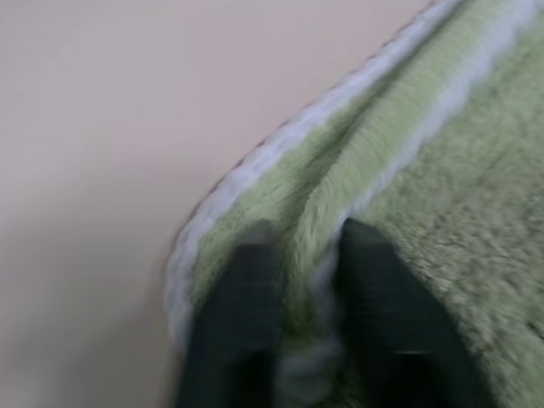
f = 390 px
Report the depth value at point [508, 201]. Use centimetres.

9.5

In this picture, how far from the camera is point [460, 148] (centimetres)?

10.2

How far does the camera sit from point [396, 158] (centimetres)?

9.9

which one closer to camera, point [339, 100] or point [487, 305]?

point [487, 305]

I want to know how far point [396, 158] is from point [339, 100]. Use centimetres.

2.4

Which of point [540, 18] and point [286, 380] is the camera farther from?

point [540, 18]

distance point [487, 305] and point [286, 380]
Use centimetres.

4.5

